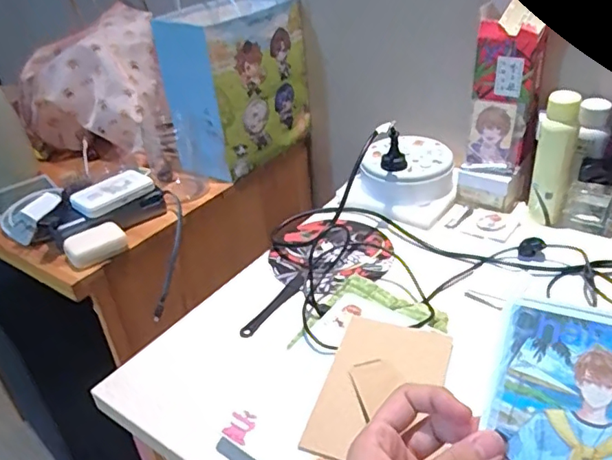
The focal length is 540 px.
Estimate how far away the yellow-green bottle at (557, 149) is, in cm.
68.0
